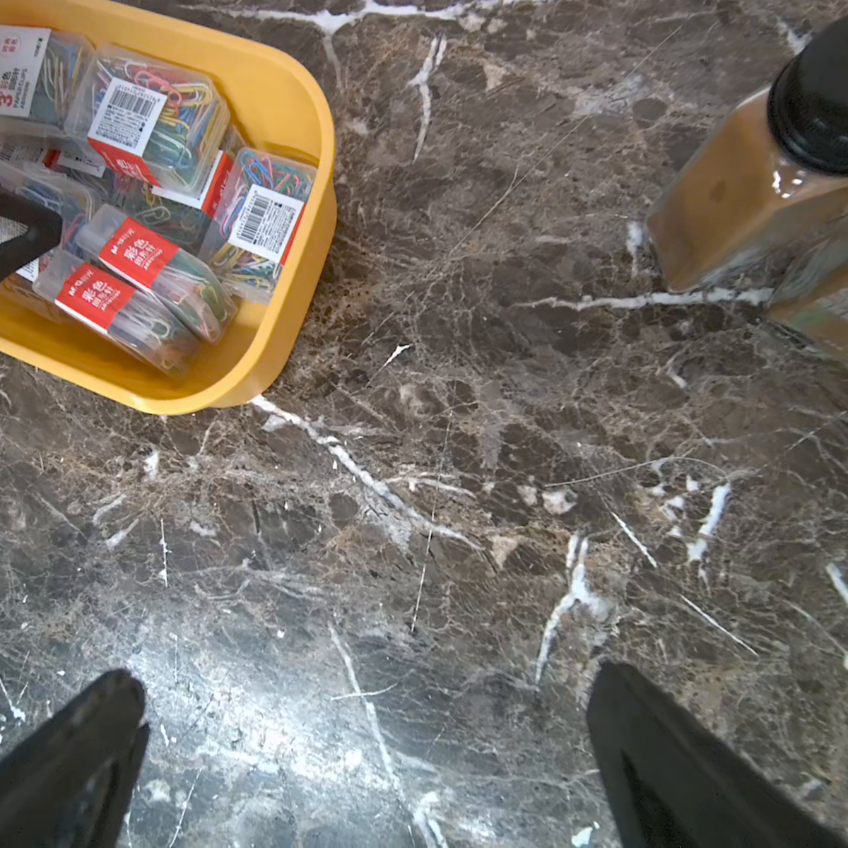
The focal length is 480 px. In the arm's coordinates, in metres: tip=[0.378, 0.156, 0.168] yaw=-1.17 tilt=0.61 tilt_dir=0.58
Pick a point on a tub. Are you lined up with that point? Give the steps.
Tub: at (278, 307)
Going straight down, the gripper lands at: (406, 568)
Gap right in the picture ≈ -0.052 m
Gap up in the picture ≈ 0.109 m
Picture right, in the arm's axes = (cos(yaw), sin(yaw)) = (cos(-1.17), sin(-1.17)) = (0.390, -0.921)
Picture up, in the arm's axes = (-sin(yaw), cos(yaw)) = (0.921, 0.390)
Move = gap right × picture right + gap up × picture up = -0.052 × (0.390, -0.921) + 0.109 × (0.921, 0.390) = (0.080, 0.090) m
Target = tip + move = (0.378, 0.156) + (0.080, 0.090) = (0.458, 0.246) m
Distance to move = √(0.080² + 0.090²) = 0.120 m
Lined up (within 0.02 m)? 0.120 ≥ 0.02, so no
